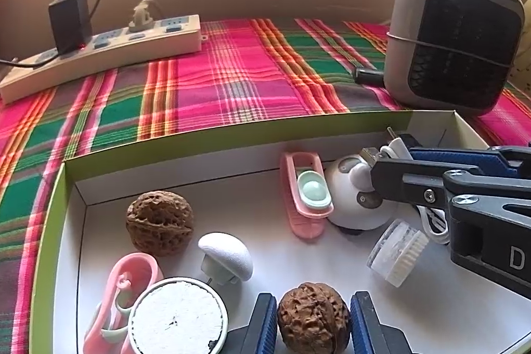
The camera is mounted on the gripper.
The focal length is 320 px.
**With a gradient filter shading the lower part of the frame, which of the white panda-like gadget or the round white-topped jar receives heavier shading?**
the round white-topped jar

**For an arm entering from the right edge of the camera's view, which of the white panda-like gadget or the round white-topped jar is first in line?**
the white panda-like gadget

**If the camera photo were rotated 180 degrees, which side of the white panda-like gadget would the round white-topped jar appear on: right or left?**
right

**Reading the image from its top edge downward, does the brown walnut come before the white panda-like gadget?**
no

